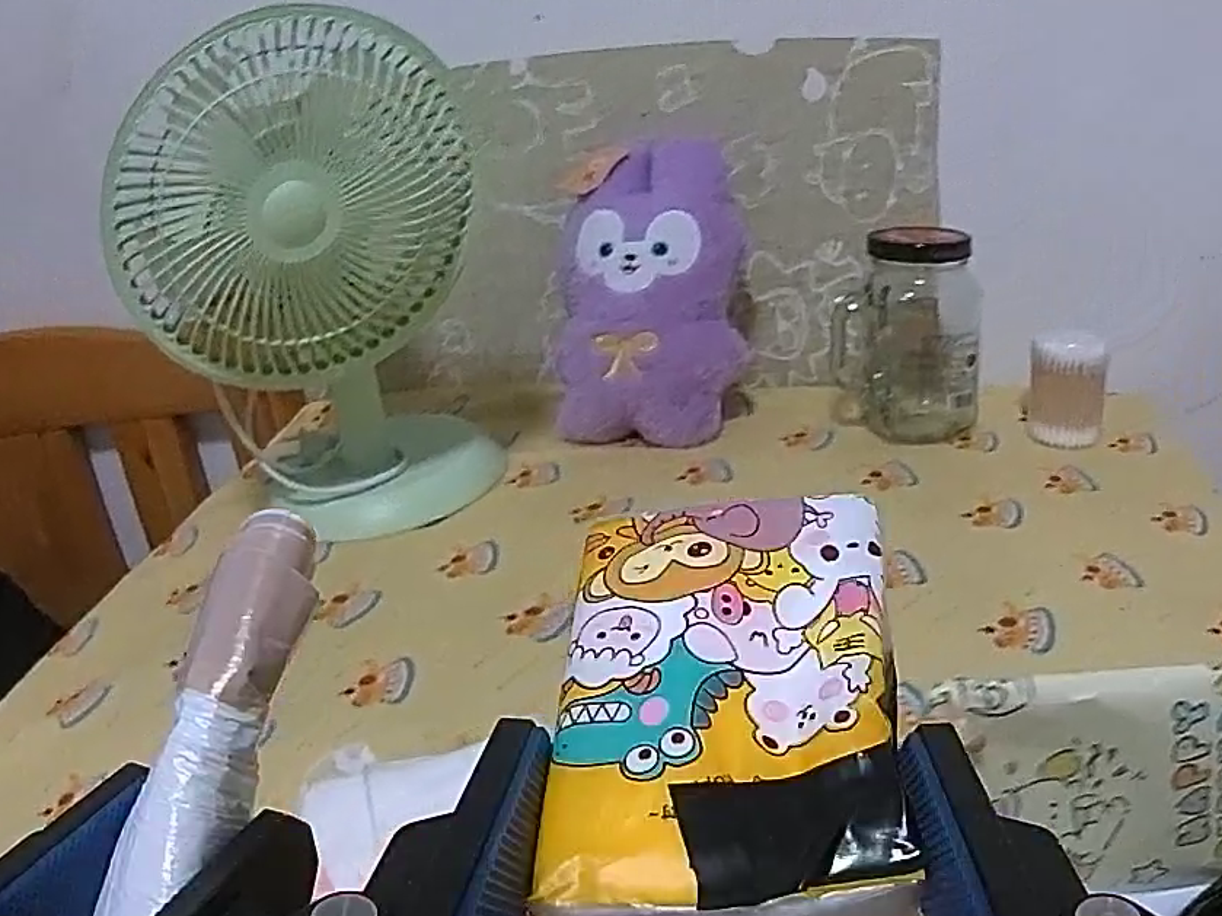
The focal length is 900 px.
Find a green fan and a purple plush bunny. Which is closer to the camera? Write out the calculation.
Green fan: pixel (296, 261), depth ≈ 41.3 cm
Purple plush bunny: pixel (645, 305), depth ≈ 59.5 cm
Depths: 41.3 < 59.5
Closer: green fan
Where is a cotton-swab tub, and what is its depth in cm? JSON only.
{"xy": [1068, 385], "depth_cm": 57.8}
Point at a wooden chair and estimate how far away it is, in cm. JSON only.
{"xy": [5, 450], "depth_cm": 76.3}
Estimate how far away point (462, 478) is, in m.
0.576
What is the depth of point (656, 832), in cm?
10.5
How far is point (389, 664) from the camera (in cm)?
41.3
